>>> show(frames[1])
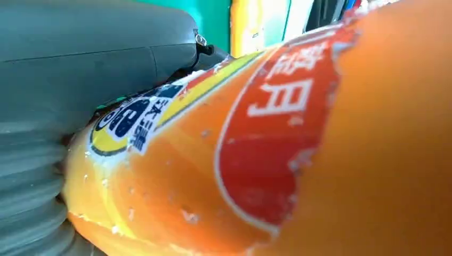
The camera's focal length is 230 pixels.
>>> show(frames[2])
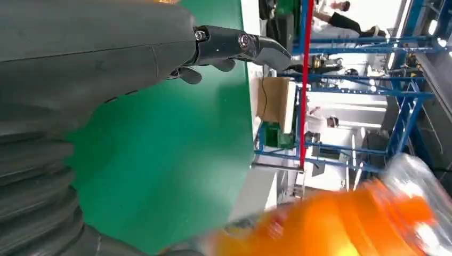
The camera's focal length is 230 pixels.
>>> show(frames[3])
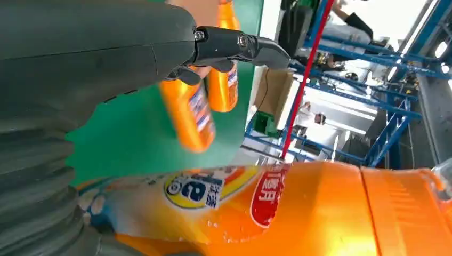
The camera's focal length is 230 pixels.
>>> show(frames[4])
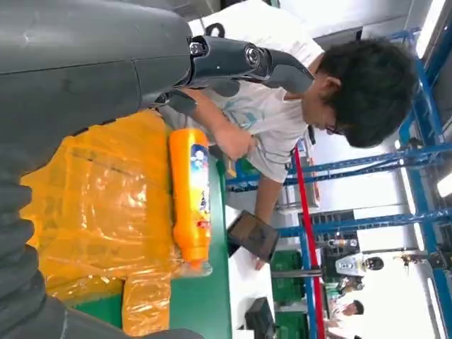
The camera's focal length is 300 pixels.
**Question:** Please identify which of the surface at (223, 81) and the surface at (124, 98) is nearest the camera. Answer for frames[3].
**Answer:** The surface at (124, 98)

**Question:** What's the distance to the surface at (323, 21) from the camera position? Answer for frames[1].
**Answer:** 101.5 cm

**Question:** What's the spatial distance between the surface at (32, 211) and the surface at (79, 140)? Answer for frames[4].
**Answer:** 11.4 cm

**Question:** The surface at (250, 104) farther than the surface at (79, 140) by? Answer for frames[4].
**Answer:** 44.9 cm

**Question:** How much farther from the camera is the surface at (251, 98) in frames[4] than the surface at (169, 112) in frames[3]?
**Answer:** 36.2 cm

